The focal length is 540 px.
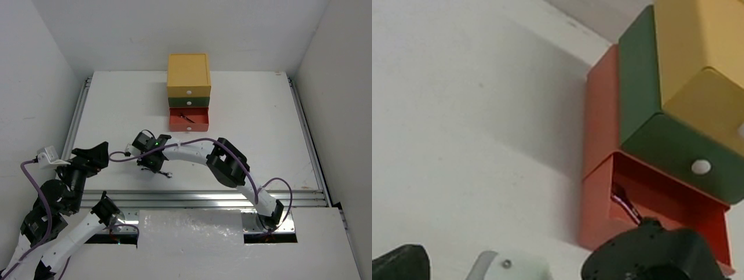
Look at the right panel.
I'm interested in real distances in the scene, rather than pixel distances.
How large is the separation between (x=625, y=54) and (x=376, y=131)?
1.049 ft

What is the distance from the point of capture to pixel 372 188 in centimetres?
49.5

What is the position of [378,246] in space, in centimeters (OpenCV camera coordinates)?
(-15.1, 9.0, 46.3)

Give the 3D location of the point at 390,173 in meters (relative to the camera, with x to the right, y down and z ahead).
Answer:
(-0.154, 0.032, 0.514)

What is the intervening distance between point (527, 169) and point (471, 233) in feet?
0.394

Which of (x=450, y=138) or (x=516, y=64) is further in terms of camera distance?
(x=516, y=64)

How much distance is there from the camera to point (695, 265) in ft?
0.888

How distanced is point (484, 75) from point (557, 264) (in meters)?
0.251

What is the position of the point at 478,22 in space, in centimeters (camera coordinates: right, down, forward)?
(-10.0, -14.9, 72.5)

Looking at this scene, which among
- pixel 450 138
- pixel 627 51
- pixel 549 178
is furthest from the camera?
pixel 627 51

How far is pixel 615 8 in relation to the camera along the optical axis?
86.8 cm

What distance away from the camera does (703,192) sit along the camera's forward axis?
0.637 meters

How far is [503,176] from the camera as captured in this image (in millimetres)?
587

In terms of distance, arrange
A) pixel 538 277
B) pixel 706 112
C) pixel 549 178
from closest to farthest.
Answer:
pixel 538 277 < pixel 706 112 < pixel 549 178

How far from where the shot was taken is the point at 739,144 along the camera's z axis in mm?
572

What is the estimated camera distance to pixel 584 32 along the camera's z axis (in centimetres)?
86.4

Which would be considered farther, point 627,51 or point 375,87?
point 627,51

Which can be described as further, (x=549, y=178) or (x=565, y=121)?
(x=565, y=121)

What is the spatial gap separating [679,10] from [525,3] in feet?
0.910

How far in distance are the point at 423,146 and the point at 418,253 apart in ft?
1.372

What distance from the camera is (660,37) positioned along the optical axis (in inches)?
24.59

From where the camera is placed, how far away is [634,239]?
0.307m

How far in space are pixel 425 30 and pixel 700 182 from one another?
1.211 feet
